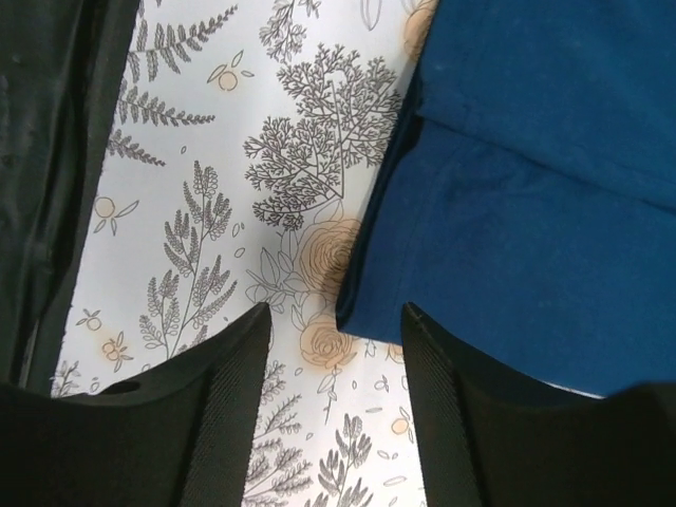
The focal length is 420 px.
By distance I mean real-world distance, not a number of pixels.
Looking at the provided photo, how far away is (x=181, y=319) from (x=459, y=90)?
158 millimetres

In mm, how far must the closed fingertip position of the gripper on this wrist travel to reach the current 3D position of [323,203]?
58

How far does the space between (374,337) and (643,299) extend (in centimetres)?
15.0

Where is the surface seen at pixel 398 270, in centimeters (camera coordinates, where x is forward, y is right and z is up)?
(19.3, 2.8, -0.6)

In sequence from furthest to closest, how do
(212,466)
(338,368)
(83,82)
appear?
(338,368), (83,82), (212,466)

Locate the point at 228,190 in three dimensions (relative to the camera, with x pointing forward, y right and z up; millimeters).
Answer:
(178, -47, 29)

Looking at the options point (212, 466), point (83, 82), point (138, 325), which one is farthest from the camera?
point (138, 325)

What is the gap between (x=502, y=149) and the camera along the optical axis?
0.189 meters

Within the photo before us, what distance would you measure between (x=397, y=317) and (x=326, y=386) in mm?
51

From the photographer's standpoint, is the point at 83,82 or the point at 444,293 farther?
the point at 444,293

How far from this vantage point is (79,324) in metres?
0.180

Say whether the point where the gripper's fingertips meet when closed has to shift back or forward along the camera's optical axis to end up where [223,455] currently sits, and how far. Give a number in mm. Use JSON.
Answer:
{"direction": "back", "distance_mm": 56}

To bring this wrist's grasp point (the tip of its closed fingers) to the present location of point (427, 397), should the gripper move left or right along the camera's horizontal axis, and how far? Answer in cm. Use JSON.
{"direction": "right", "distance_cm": 2.5}

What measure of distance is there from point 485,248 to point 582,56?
0.097m

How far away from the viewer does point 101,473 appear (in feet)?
0.173

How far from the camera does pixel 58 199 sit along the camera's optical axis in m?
0.168

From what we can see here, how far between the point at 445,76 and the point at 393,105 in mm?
24

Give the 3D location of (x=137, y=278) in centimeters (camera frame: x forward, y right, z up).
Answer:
(18.0, -8.7, -0.9)

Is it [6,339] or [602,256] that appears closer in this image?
[6,339]

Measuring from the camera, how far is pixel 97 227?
0.566 feet

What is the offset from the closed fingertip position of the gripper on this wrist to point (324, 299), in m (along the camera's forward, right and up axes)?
(0.048, -0.005, 0.000)

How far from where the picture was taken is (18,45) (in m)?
0.154

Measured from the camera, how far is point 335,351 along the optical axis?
0.671ft

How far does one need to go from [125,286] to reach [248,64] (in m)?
0.108

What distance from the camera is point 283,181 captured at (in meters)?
0.181

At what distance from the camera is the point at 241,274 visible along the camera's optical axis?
18.8cm

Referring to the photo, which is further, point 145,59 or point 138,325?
point 138,325
